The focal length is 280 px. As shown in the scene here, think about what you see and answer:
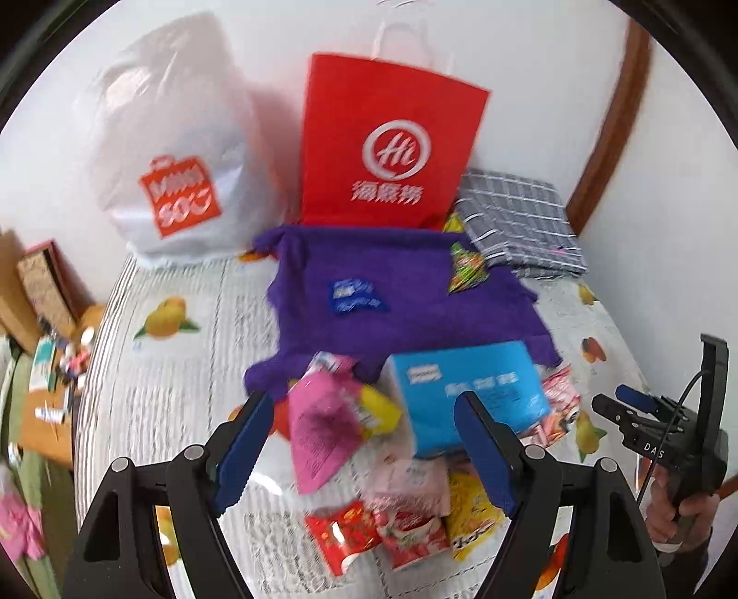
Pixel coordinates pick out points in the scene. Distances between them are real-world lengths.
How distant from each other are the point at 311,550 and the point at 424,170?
0.442 m

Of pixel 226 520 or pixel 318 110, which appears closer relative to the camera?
pixel 226 520

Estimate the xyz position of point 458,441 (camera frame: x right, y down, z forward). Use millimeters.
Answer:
(74, 95, 199)

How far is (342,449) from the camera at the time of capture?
201mm

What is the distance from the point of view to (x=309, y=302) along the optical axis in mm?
323

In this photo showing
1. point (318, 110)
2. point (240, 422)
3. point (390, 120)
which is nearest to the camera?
point (240, 422)

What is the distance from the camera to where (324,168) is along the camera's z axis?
0.315 meters

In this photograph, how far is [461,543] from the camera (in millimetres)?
169

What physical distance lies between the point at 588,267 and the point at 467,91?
618 millimetres

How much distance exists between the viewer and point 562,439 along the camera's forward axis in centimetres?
26.1

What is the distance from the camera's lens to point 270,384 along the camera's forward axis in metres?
0.244

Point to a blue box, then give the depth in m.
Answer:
(477, 369), 0.239 m

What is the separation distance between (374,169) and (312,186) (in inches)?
3.26

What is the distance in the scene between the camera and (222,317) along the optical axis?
298 mm

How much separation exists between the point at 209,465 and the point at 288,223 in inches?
15.14

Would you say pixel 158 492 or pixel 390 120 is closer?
pixel 158 492

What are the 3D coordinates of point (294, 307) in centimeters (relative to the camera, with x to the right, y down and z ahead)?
(-7.3, -1.3, 29.5)

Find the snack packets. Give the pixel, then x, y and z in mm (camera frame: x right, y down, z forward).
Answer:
(392,516), at (22, 148, 175)

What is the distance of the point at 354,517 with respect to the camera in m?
0.176
